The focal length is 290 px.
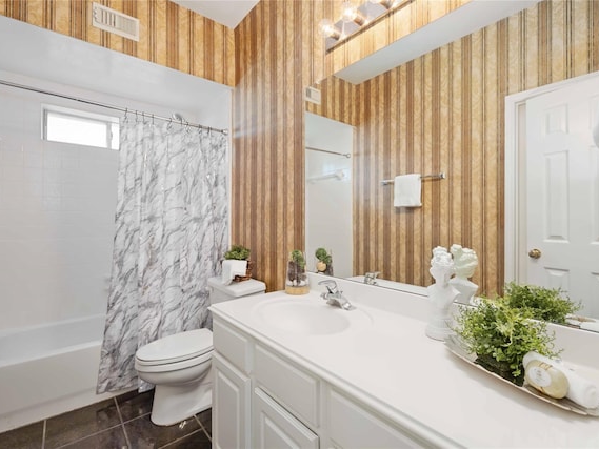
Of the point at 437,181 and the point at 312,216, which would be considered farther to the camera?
the point at 312,216

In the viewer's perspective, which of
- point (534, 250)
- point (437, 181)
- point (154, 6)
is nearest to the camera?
point (534, 250)

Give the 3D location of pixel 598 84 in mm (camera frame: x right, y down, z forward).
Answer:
(782, -366, 719)

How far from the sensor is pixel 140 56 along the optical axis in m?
1.90

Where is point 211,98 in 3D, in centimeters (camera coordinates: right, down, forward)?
(-76, -109, 249)

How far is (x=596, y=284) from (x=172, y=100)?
2922 millimetres

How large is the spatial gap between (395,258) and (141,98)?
2526mm

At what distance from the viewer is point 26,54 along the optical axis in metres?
1.89

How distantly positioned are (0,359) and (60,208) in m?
1.10

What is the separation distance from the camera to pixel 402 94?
1.18m

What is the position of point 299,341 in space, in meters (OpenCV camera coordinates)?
(0.00, 0.36, 0.89)

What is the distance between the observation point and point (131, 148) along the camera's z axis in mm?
1970

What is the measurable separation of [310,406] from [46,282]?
2551 mm

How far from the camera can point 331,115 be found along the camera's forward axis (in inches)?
59.3

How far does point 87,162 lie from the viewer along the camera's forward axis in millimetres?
2500

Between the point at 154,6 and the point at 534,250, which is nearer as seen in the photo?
the point at 534,250

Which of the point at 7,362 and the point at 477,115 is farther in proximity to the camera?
the point at 7,362

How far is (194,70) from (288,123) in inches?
36.8

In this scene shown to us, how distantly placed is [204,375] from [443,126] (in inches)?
73.9

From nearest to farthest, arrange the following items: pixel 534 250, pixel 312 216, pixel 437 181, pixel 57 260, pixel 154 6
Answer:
pixel 534 250 → pixel 437 181 → pixel 312 216 → pixel 154 6 → pixel 57 260

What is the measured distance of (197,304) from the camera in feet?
7.13

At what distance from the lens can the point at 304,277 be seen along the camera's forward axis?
1.54 meters

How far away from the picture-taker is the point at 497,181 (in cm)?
91
